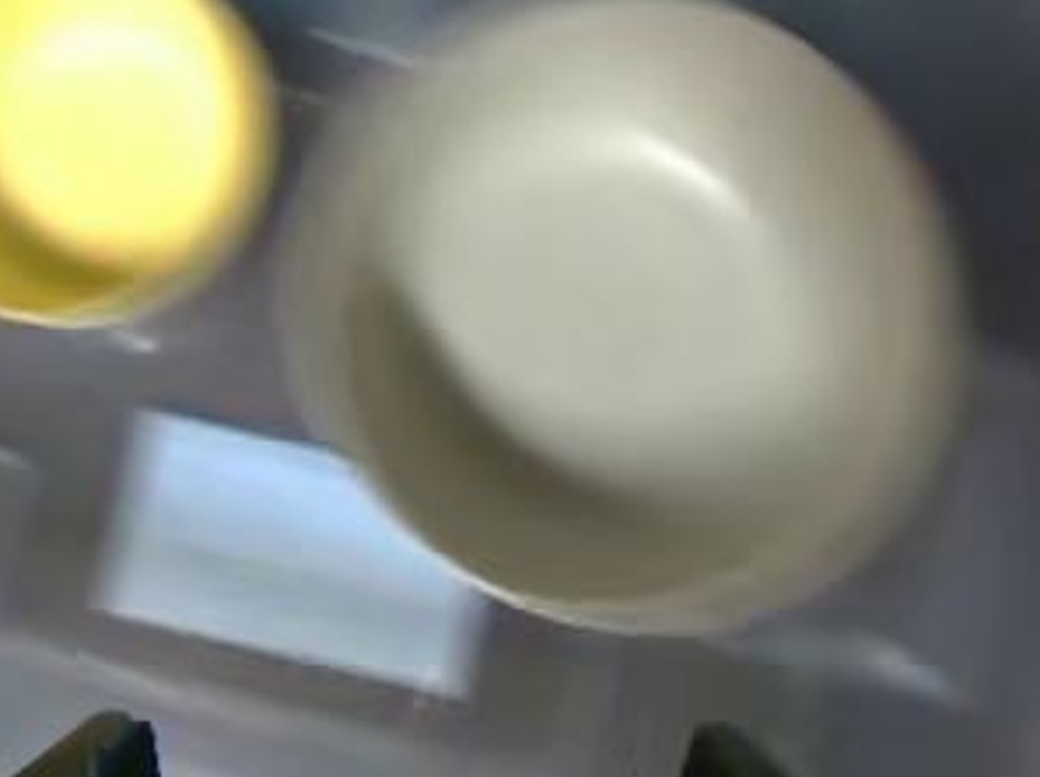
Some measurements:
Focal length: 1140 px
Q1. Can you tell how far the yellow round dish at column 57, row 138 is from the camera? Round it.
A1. Close to 38 cm.

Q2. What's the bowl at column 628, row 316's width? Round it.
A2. roughly 18 cm

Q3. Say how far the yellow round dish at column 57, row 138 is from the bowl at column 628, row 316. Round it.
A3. ~20 cm

